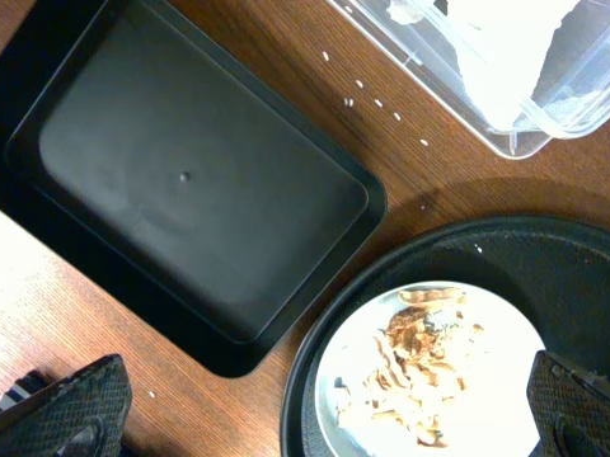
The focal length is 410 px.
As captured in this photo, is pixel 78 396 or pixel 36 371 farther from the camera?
pixel 36 371

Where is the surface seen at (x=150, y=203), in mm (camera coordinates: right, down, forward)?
(-122, -20, 338)

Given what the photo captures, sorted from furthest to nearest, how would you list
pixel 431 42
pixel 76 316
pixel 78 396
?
1. pixel 76 316
2. pixel 431 42
3. pixel 78 396

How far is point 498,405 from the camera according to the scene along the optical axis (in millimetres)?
329

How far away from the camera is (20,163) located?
1.122ft

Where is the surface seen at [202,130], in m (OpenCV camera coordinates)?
(-0.079, -0.076, 0.326)

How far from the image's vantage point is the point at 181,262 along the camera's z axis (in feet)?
1.123

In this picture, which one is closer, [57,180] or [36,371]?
[57,180]

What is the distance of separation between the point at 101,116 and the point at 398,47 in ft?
0.771

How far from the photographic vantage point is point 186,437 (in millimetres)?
364

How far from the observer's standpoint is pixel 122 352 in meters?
0.357

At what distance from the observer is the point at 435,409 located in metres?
0.331

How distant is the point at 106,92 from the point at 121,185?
0.073 meters

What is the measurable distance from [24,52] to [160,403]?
0.954 ft

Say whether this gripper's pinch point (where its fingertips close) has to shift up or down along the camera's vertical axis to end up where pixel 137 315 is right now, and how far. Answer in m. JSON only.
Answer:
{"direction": "down", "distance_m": 0.031}

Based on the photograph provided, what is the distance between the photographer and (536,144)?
1.000 feet

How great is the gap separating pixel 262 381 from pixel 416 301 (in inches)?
5.75

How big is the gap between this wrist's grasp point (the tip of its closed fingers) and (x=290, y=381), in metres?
0.248

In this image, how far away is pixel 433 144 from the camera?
12.38 inches

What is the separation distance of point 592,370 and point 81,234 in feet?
1.420

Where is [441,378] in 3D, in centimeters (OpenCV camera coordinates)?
(11.1, 12.3, 32.7)

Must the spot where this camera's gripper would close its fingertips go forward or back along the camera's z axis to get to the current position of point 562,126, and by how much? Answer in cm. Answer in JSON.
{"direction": "forward", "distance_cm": 11.2}

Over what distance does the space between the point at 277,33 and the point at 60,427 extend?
0.988 feet

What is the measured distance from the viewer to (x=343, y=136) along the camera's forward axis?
31.9 cm

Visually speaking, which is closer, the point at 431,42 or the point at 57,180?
the point at 431,42

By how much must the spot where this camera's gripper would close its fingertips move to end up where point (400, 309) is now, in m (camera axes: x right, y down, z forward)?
(0.071, 0.030, 0.229)

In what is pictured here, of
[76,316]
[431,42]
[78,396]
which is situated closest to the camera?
[78,396]
